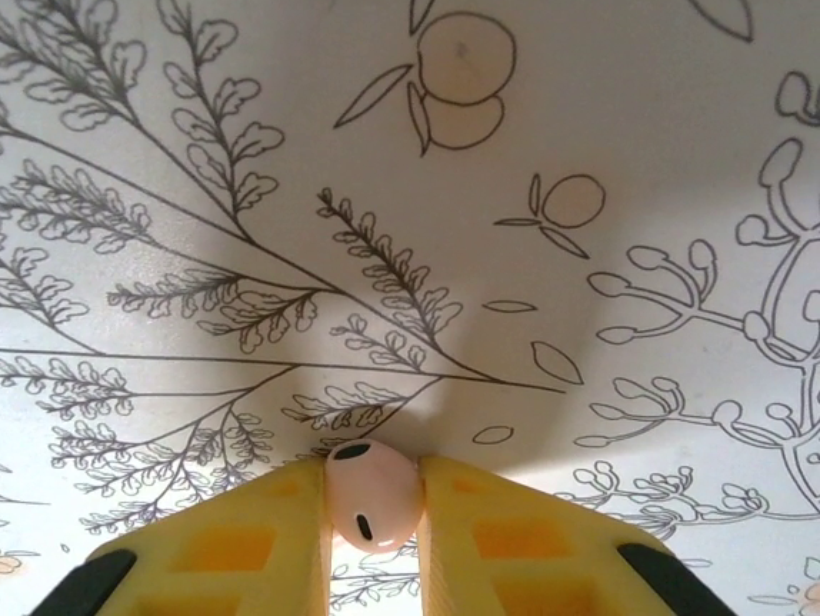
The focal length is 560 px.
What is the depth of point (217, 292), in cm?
7.0
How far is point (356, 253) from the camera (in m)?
0.066
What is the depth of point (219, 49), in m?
0.052
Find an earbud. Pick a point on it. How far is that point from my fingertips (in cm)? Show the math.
Where the fingertips would meet: pixel (374, 485), depth ~ 9.3 cm
Earbud: pixel (373, 488), depth ~ 7.9 cm
Forward = object depth - fingertip depth = 7.9 - 9.3 = -1.4 cm
Right of the fingertips ~ 0.0 cm
Down from the fingertips ~ -0.5 cm
Distance = sqrt(forward**2 + right**2 + down**2) = sqrt((-1.4)**2 + 0.0**2 + (-0.5)**2) = 1.5 cm
